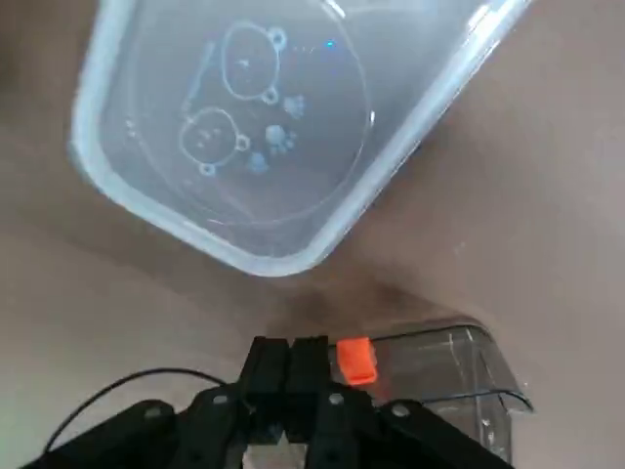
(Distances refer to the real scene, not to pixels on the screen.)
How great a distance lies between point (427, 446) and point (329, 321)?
106 millimetres

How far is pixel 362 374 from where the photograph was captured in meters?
0.168

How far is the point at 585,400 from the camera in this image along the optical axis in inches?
8.11

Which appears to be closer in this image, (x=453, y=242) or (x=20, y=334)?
(x=453, y=242)

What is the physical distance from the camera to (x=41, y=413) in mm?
245

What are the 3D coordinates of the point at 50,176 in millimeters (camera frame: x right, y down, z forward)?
(-113, -27, 160)

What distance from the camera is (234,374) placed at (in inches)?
8.42

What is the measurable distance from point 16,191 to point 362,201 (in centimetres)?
15.1

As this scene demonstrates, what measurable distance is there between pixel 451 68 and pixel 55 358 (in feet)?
0.825

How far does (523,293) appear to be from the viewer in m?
0.174

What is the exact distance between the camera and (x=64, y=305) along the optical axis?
19.6 cm

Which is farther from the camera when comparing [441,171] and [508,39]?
[441,171]

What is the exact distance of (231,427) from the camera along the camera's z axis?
0.091 metres

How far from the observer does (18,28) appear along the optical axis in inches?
5.21

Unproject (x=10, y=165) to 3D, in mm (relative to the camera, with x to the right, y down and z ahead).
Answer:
(-129, -31, 158)

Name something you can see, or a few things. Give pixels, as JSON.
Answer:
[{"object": "clear plastic container", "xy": [245, 128]}]

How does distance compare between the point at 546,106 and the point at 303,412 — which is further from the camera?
the point at 546,106
